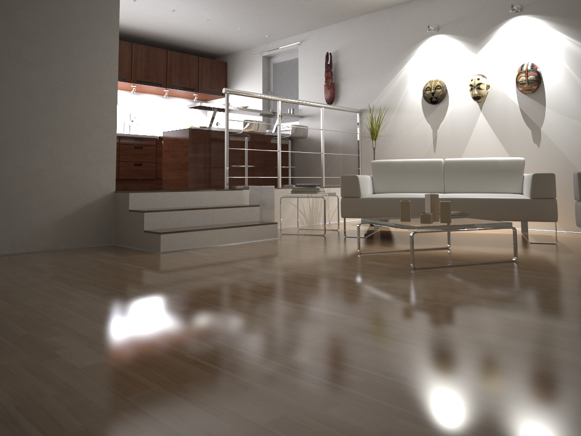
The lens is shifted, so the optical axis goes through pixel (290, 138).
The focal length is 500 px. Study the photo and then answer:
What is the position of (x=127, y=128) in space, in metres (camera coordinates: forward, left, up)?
(7.98, 2.61, 0.16)

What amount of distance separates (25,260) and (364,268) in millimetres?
2288

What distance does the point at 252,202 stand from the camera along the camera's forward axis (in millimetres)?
5085

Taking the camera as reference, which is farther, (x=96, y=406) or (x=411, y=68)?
(x=411, y=68)

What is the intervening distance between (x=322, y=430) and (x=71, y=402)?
608mm

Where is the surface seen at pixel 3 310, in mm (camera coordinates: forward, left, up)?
(2062, 1193, -712)

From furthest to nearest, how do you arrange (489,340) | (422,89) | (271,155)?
(271,155)
(422,89)
(489,340)

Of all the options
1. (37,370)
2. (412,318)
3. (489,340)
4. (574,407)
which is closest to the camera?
(574,407)

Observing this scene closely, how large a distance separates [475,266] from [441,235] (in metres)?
1.70

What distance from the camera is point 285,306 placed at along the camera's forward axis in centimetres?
210

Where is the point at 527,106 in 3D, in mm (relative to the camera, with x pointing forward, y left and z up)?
(5257, -2512, 339)

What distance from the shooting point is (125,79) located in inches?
298

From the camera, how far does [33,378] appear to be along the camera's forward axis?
1.34 meters

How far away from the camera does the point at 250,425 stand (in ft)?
3.53

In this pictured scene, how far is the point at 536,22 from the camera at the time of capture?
5243 millimetres

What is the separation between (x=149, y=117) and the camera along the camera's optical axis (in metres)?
8.52

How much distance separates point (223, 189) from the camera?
476 cm

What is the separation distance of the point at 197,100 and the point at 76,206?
537cm

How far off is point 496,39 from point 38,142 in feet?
15.5

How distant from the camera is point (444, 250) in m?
3.75

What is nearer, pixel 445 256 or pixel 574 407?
pixel 574 407

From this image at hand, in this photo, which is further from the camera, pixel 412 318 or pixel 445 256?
pixel 445 256

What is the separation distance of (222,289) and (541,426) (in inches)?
63.7
